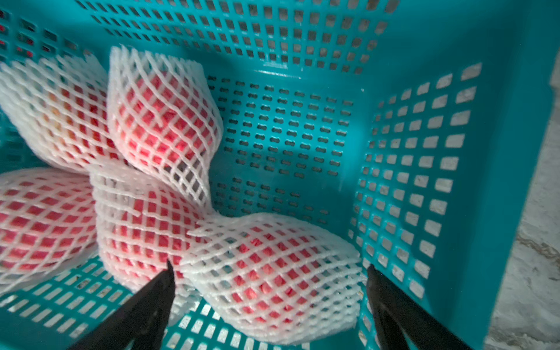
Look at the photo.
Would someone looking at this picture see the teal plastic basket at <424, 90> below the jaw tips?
No.
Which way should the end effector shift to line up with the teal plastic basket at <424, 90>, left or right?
Right for the teal plastic basket at <424, 90>.
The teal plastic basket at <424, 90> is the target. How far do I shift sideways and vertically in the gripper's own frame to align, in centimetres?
It's 9.6 cm to the right and 7.5 cm up in the gripper's frame.
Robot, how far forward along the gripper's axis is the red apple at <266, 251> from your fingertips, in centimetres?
2.9 cm more.
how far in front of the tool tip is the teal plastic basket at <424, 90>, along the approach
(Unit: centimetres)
I'd say 7.0 cm.
